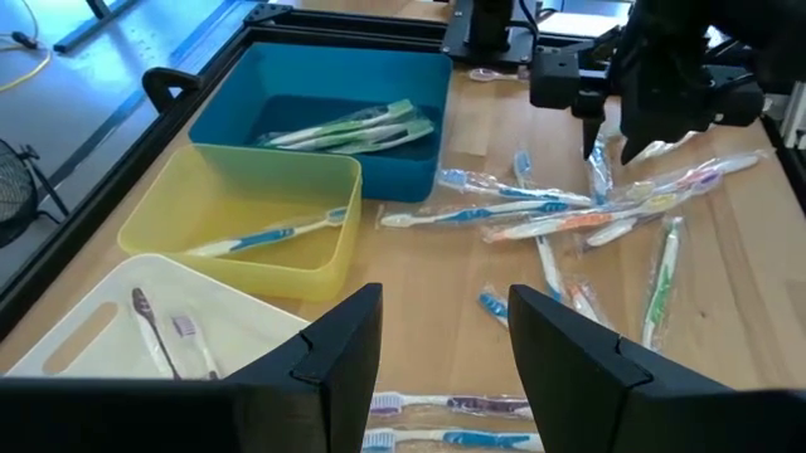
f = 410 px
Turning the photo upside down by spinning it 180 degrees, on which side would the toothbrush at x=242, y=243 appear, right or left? right
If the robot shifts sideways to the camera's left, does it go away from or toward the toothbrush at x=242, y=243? toward
